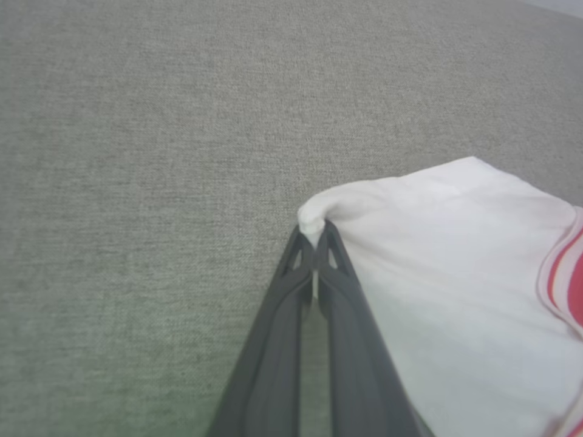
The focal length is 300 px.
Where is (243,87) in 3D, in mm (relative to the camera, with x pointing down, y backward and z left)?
(-73, -165, 26)

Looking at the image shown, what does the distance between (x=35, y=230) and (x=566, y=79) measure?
35.4cm

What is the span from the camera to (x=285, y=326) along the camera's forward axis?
0.07 metres

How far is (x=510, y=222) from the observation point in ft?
0.47

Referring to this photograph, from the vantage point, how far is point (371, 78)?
0.591 ft

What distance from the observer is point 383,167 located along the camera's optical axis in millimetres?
150

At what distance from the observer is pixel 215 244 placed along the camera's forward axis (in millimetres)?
126

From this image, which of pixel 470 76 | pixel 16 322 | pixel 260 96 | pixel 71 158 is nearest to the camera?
pixel 16 322

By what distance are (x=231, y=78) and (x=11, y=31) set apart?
5.10 inches

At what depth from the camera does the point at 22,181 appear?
0.427ft

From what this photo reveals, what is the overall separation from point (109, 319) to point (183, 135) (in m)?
0.08

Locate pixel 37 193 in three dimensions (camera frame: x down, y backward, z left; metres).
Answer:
(-0.010, -0.128, 0.103)

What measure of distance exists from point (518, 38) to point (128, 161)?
0.32 metres

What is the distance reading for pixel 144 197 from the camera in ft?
0.43

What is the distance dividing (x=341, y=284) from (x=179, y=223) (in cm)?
8.0

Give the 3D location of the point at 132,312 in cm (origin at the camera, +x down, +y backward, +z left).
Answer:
(3.4, -11.3, 5.7)

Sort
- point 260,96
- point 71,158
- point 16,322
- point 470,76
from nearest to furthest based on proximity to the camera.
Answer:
point 16,322 → point 71,158 → point 260,96 → point 470,76

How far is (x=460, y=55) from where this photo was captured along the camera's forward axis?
20.4cm

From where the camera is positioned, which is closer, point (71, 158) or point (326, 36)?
point (71, 158)

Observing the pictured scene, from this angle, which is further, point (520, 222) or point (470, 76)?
point (470, 76)

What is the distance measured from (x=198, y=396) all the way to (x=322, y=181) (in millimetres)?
99

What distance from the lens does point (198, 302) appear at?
0.382 feet

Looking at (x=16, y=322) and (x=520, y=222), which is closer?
(x=16, y=322)
